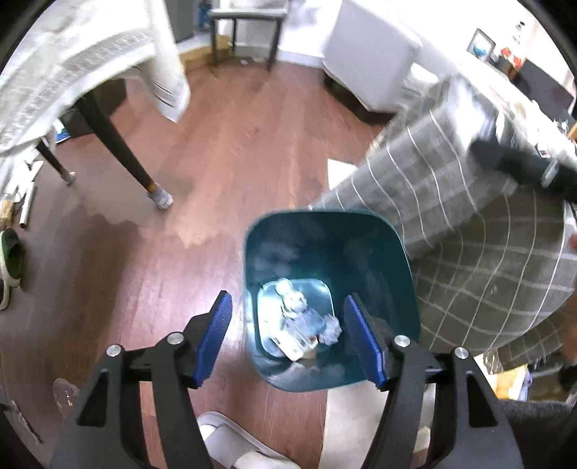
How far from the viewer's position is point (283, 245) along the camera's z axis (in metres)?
0.37

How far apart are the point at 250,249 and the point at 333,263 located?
0.755ft

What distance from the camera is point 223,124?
2.522 feet

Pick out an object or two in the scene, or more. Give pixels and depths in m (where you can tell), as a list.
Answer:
- desk (479, 253)
- trash bin (330, 299): 0.524 m
- wooden floor (223, 152): 0.700 m

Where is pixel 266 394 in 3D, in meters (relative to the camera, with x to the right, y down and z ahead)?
(-0.046, 0.349, 0.408)

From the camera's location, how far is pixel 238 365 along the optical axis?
1.411 ft

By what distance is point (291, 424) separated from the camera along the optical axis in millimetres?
379

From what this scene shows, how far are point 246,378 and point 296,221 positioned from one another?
36.9 cm

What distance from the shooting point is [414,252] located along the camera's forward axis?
0.893 feet

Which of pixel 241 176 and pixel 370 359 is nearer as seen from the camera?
pixel 370 359

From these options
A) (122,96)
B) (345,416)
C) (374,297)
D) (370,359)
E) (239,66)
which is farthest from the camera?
(239,66)

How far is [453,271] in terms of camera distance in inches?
9.47

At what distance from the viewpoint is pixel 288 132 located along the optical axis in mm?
800

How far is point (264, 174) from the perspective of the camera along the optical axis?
680 mm

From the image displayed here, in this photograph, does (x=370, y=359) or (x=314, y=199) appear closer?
(x=370, y=359)

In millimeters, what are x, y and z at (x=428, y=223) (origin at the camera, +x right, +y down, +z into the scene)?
(177, -20, 237)

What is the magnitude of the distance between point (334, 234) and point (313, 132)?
0.63m

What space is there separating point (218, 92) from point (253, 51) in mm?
678
